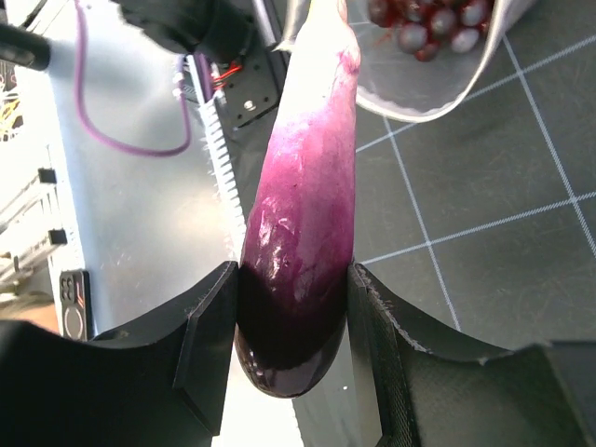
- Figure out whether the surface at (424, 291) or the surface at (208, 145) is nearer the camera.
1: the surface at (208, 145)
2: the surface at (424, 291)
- 2
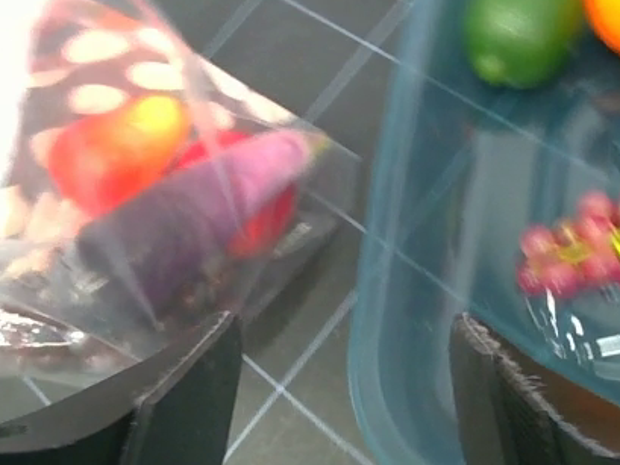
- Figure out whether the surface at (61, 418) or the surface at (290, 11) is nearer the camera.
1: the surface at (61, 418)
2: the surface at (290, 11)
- 1
